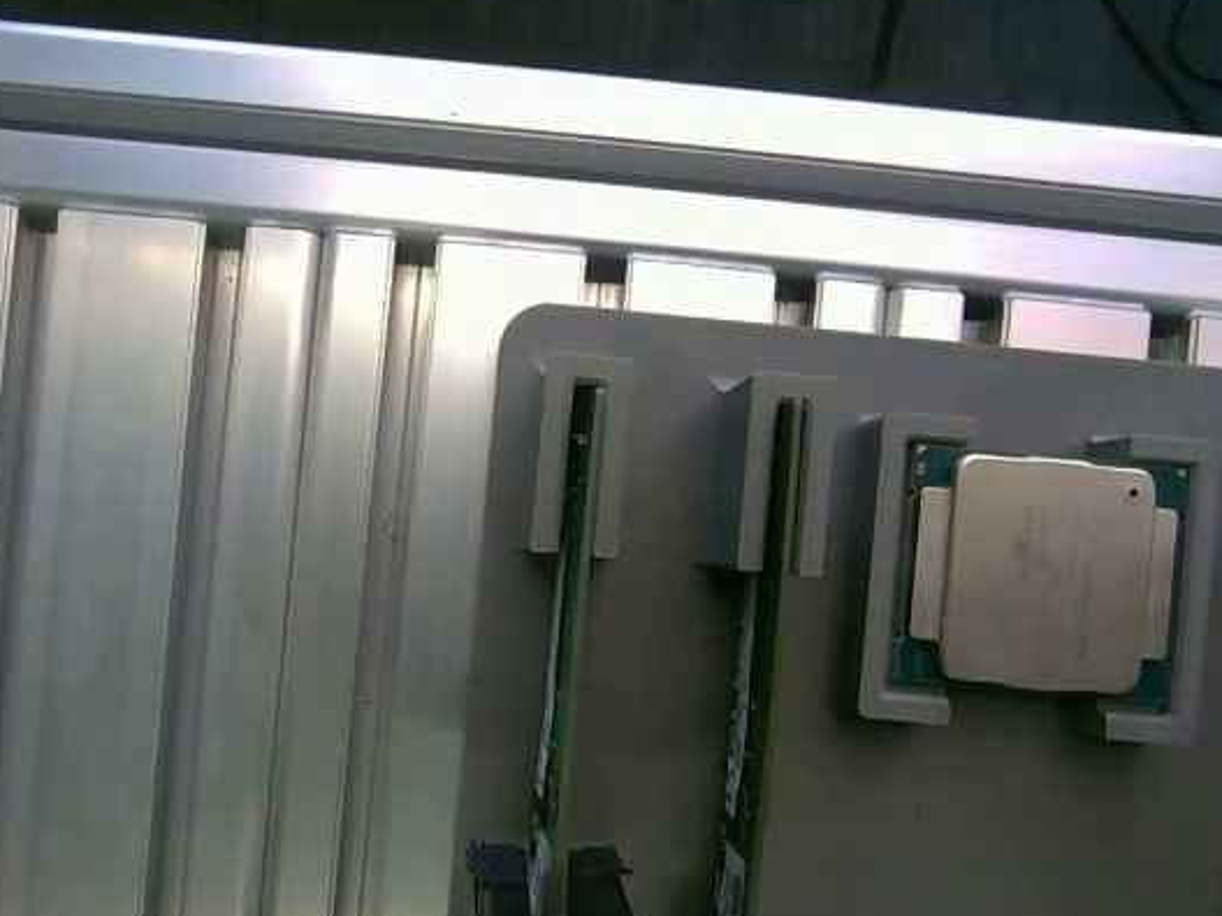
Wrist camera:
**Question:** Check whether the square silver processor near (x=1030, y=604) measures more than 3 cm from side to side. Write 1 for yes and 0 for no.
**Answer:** 1

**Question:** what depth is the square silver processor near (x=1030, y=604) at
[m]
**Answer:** 0.168 m.

